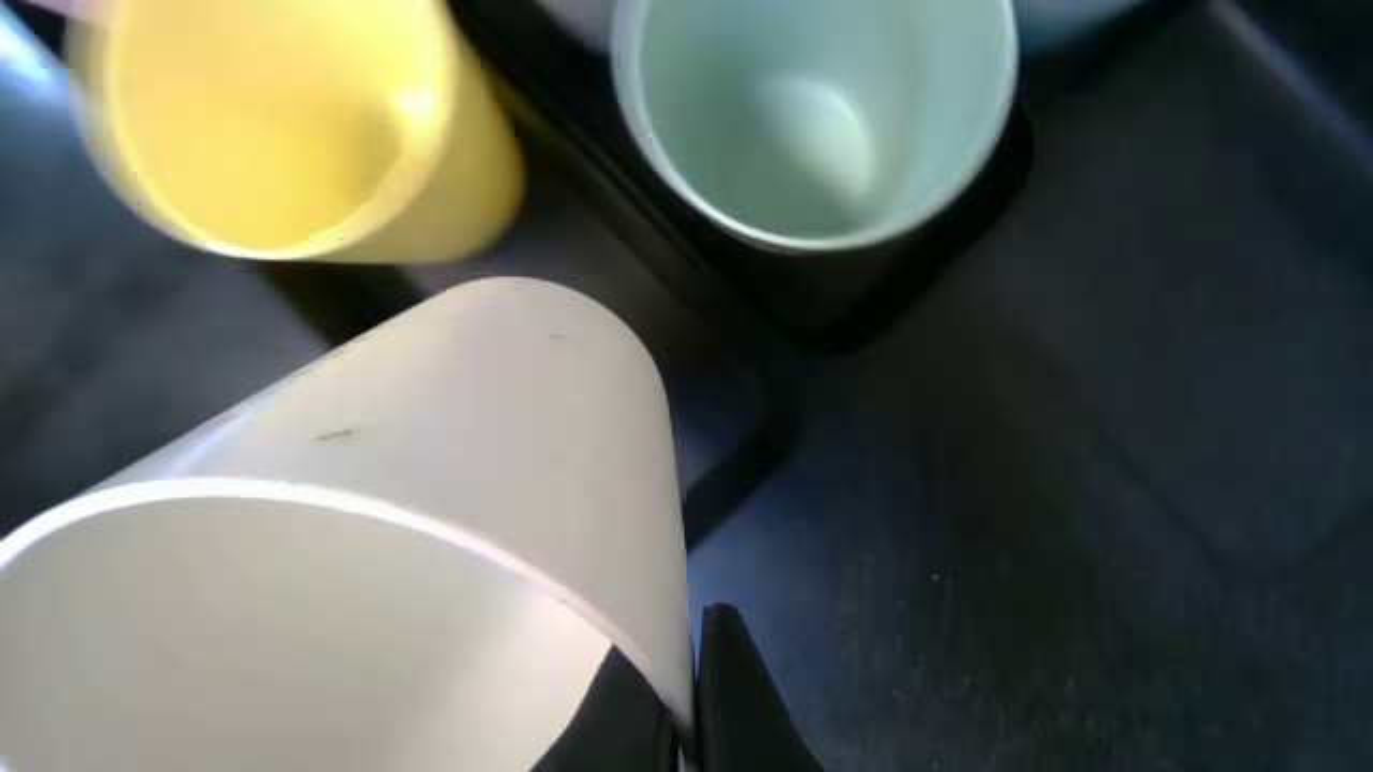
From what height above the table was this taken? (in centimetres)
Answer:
approximately 21.8 cm
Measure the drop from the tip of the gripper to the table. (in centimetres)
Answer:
approximately 12.1 cm
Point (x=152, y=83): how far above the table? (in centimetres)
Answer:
approximately 7.9 cm
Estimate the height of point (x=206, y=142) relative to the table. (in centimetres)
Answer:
approximately 7.1 cm
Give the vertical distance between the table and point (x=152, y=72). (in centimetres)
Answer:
approximately 7.9 cm
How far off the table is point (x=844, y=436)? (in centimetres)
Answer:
approximately 0.0 cm
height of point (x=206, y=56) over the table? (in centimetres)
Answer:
approximately 7.2 cm
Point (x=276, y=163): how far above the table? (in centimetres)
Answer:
approximately 5.3 cm
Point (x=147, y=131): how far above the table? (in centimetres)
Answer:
approximately 8.1 cm
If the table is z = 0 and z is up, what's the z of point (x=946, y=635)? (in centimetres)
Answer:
approximately 0.0 cm
